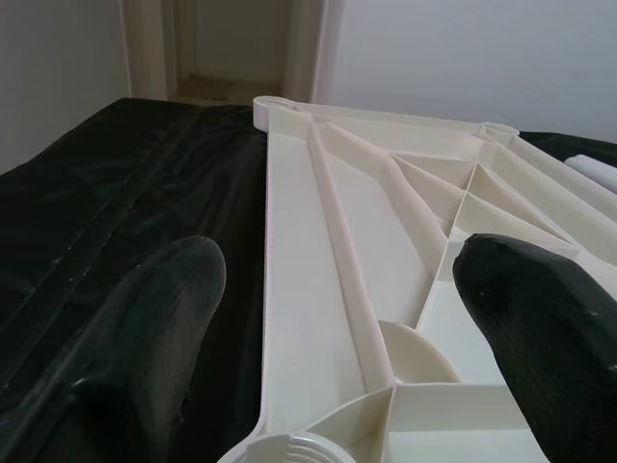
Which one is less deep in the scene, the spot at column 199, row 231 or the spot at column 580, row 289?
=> That would be the spot at column 580, row 289.
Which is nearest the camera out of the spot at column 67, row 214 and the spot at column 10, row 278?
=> Closer: the spot at column 10, row 278
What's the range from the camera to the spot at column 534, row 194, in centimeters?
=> Estimated at 40.6cm.
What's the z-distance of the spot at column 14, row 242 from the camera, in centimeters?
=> 24.9cm, roughly.
